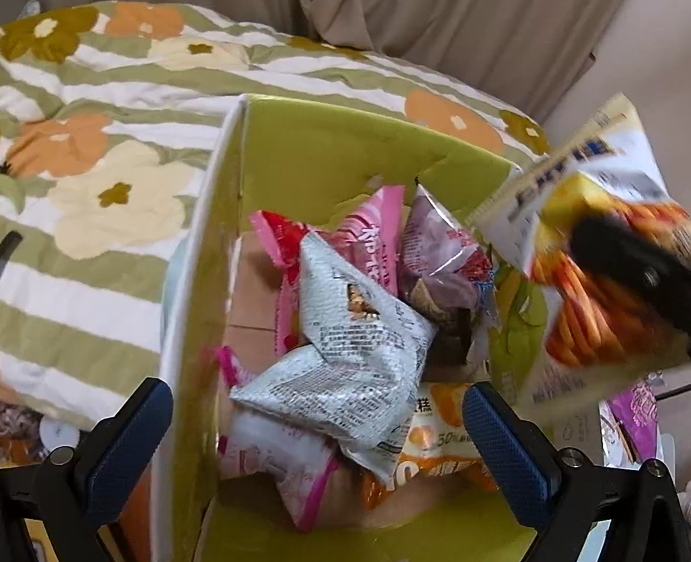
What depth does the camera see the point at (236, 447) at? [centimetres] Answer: 17.0
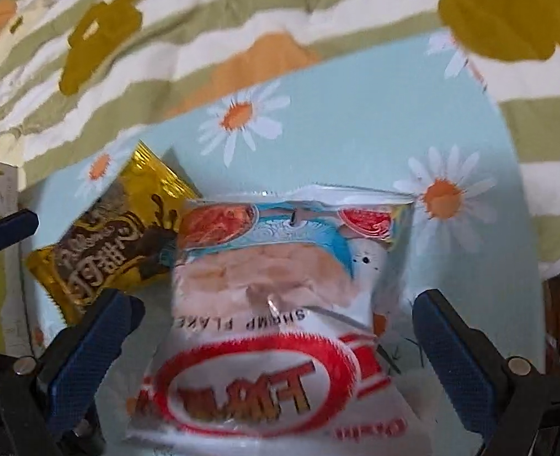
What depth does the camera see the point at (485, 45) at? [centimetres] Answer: 28.5
